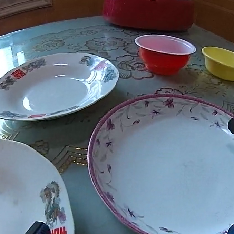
is the surface at (152, 89) further away than 300 millimeters from cam yes
is the red lidded electric pot @ (149, 5) further away than 800 millimeters from cam no
is the surface at (48, 121) further away than 400 millimeters from cam no
is the large purple-flowered plate @ (181, 171) further away than 90 millimeters from cam yes
is the red bowl @ (165, 52) further away than 600 millimeters from cam no
is the surface at (50, 103) further away than 500 millimeters from cam no
Which one is more in the foreground, the surface at (87, 137) or the surface at (41, 6)? the surface at (87, 137)
How far into the scene is the surface at (49, 149), counting from the camera? 248 millimeters
